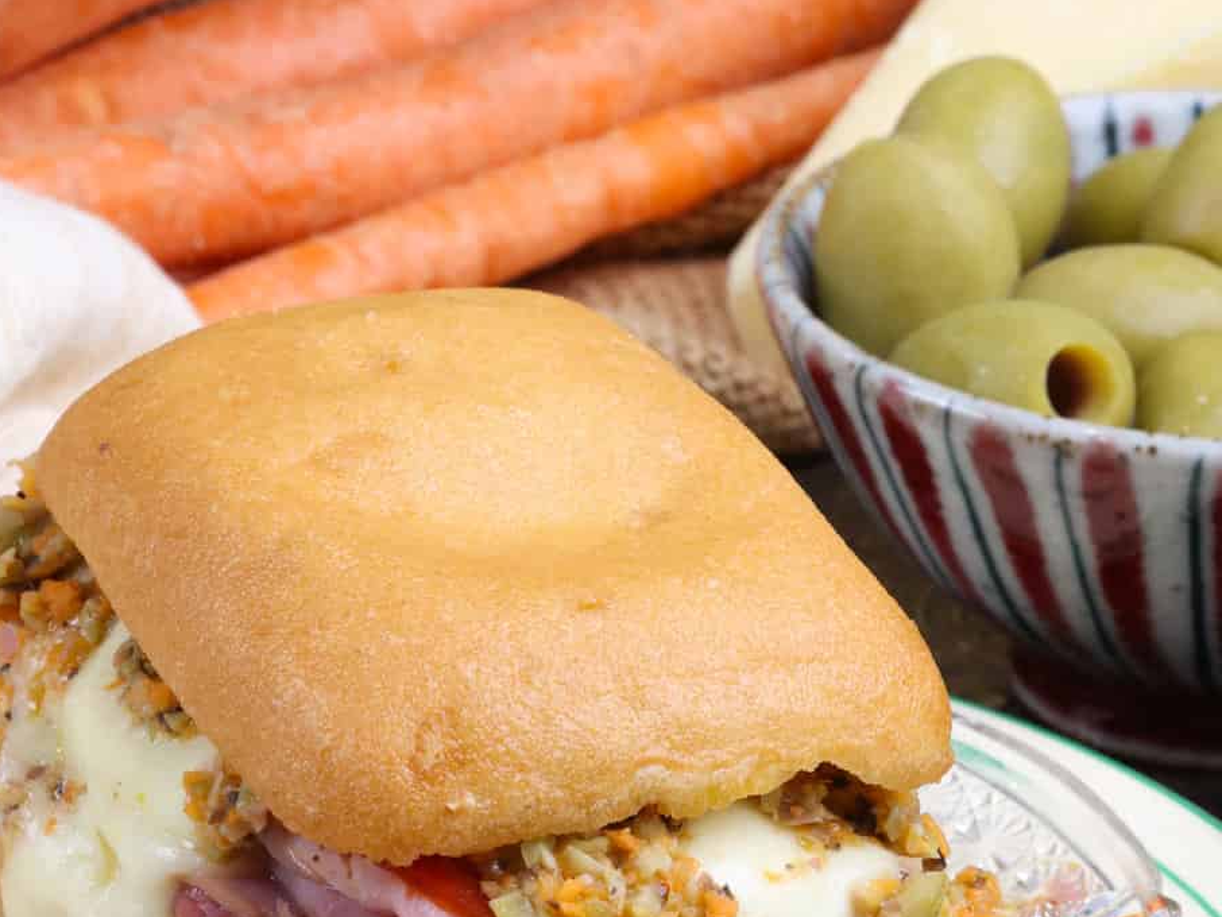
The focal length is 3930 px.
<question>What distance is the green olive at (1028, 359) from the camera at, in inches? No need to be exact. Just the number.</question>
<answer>17</answer>
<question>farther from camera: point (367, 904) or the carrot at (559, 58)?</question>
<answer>carrot at (559, 58)</answer>
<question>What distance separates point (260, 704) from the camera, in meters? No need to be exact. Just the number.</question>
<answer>0.33</answer>
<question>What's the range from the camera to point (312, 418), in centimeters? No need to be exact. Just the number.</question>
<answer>36</answer>
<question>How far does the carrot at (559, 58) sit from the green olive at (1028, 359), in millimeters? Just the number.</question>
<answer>196</answer>
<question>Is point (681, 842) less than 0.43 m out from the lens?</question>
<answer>Yes</answer>
